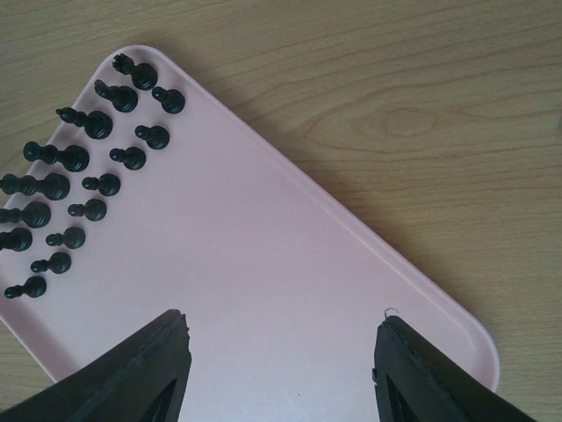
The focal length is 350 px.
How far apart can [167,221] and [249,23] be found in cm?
13.9

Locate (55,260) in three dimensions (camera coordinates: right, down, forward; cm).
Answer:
(-15.9, 3.5, 24.0)

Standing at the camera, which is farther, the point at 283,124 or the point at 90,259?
the point at 90,259

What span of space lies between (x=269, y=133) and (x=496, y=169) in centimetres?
13.2

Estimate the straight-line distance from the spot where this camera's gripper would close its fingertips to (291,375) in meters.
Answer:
0.14

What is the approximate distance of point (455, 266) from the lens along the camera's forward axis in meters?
0.19

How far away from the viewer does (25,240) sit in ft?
0.82

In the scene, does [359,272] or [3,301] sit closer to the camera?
[359,272]

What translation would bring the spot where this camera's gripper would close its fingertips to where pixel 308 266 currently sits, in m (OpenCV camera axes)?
(0.015, 0.000, 0.114)

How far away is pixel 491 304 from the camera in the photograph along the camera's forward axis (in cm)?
19.0

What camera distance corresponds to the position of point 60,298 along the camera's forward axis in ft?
0.82

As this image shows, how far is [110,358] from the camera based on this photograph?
0.06 metres

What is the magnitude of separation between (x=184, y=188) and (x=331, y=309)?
12.1 cm

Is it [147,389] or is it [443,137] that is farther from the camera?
[443,137]

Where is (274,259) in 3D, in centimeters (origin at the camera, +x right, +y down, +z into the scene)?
(-0.4, 3.1, 21.4)

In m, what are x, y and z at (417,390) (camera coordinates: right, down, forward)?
(0.026, 0.034, 0.065)

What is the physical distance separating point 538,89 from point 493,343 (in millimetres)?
138

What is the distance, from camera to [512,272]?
0.19 meters

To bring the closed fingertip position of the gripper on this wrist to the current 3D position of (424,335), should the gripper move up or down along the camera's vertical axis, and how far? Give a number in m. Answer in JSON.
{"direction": "down", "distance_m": 0.038}

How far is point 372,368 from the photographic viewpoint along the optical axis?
0.661ft

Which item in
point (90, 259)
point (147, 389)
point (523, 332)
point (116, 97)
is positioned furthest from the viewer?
point (90, 259)

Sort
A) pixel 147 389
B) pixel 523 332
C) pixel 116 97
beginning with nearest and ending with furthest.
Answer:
pixel 147 389, pixel 523 332, pixel 116 97

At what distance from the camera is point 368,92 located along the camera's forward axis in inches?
8.00

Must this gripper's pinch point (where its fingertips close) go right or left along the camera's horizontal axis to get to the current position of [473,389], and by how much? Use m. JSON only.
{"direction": "right", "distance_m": 0.031}

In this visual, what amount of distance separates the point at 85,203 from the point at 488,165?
25.7 centimetres

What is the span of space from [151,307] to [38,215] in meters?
0.11

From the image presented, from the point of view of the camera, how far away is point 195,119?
0.22 m
